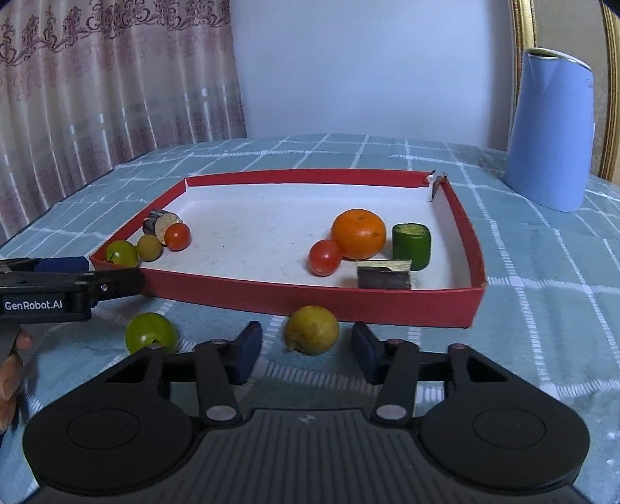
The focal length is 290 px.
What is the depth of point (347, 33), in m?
0.86
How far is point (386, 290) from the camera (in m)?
0.15
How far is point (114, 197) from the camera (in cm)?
44.3
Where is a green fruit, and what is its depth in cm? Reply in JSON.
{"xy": [149, 328], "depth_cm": 15.4}
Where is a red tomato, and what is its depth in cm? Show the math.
Location: (326, 256)
Edges: (325, 239), (325, 276)
Apparent size = 276 − 239 = 37 px
Real size ≈ 2.7 cm
Distance = focal length × real size / apparent size = 290 × 2.7 / 37 = 21.2 cm
